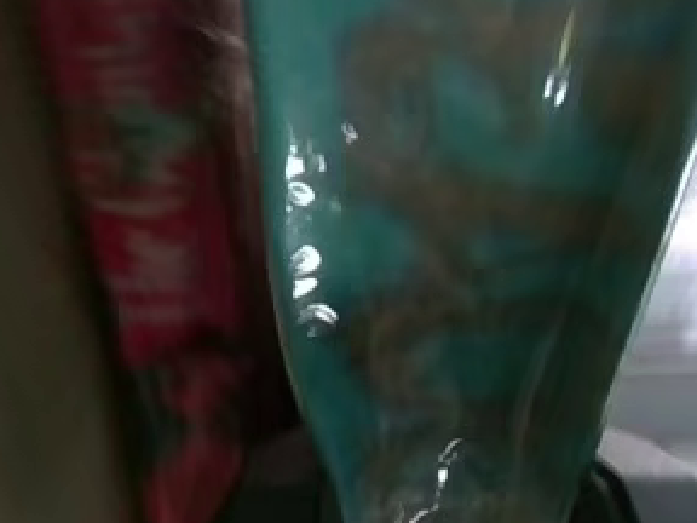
Prompt: Depth of point (681, 30) from the viewer, in millimeters?
Response: 72 millimetres

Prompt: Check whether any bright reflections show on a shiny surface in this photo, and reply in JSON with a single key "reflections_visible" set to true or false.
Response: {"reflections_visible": true}

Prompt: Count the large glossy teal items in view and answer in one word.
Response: One

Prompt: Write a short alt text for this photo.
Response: Blurry close-up of glossy teal and red packaging

